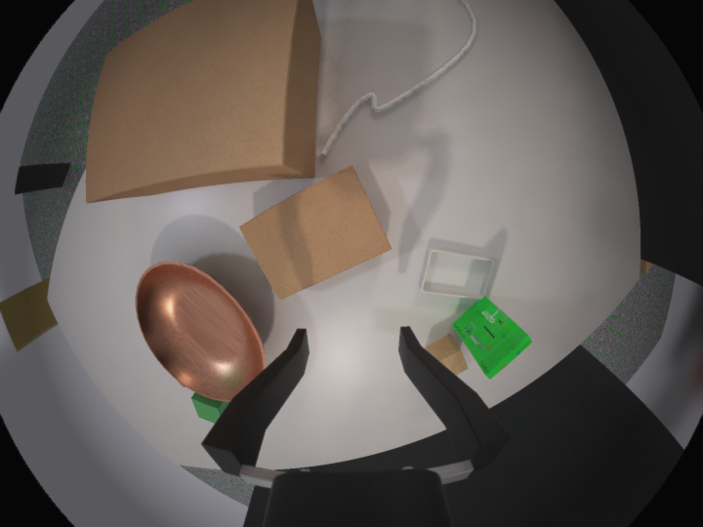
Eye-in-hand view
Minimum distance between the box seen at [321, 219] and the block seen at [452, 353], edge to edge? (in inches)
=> 5 inches
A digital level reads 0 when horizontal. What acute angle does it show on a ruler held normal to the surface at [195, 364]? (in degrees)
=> 50°
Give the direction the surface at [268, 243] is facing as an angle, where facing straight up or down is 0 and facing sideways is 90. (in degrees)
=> 0°
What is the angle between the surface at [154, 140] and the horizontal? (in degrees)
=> 0°
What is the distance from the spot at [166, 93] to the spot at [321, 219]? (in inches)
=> 5 inches
